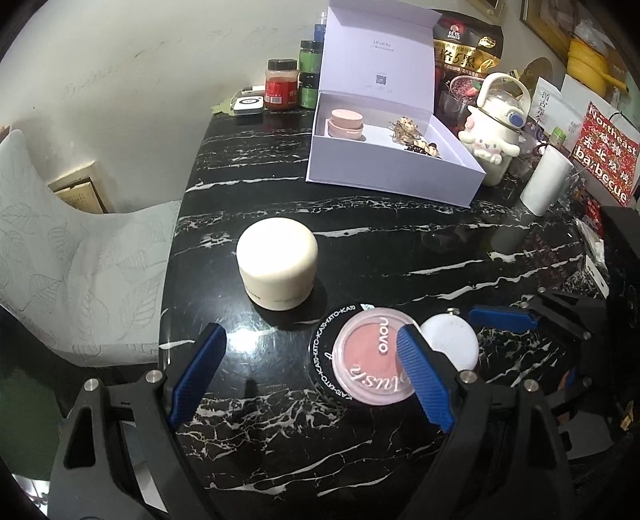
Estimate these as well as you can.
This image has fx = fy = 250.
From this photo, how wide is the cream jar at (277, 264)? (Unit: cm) 5.0cm.
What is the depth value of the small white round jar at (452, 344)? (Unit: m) 0.130m.
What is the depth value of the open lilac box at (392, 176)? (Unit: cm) 26.3cm.
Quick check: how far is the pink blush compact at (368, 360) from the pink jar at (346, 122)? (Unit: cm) 33.4cm.
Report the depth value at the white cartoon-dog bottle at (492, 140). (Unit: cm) 25.6cm.
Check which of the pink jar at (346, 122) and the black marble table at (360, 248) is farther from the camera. The pink jar.
